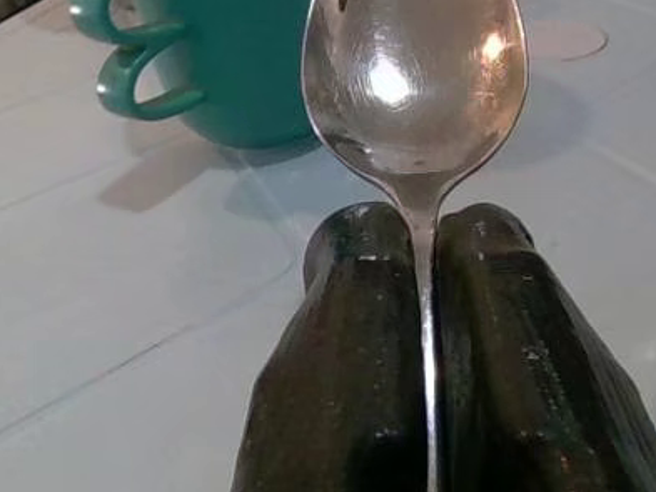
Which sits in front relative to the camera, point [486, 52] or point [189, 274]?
point [486, 52]
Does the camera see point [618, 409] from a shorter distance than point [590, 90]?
yes
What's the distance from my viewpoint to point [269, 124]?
about 10 inches
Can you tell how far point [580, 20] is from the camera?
about 12 inches
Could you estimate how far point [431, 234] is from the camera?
about 4 inches
